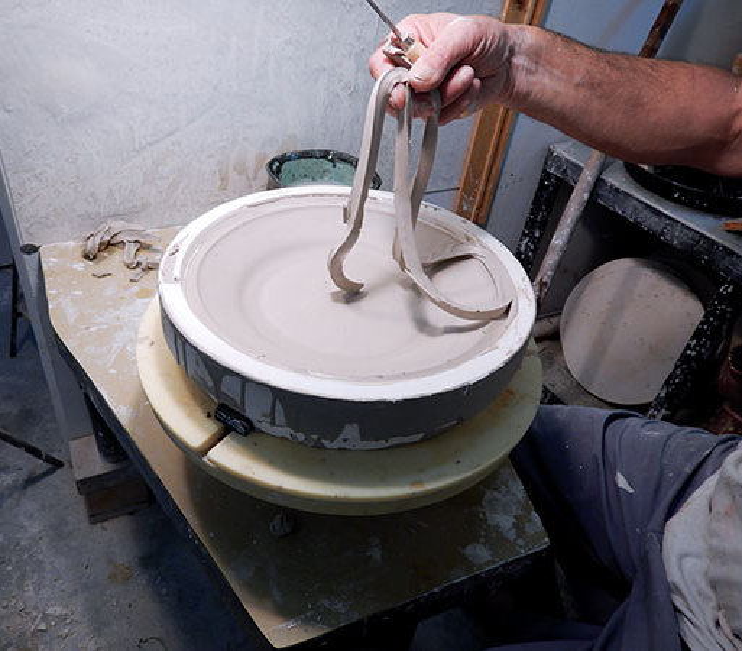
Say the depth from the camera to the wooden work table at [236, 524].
0.810 metres
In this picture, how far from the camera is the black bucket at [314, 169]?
1.156 metres
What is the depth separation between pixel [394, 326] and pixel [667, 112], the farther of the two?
0.193 metres
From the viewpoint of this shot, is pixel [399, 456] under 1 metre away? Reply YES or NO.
YES
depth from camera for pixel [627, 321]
1.517 metres
